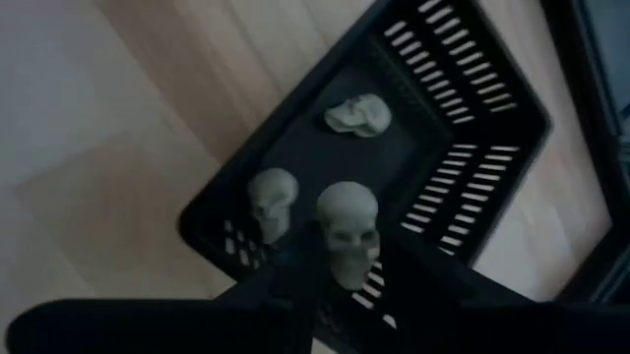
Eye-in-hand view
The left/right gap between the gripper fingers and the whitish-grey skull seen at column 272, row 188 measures 1.3 inches left.
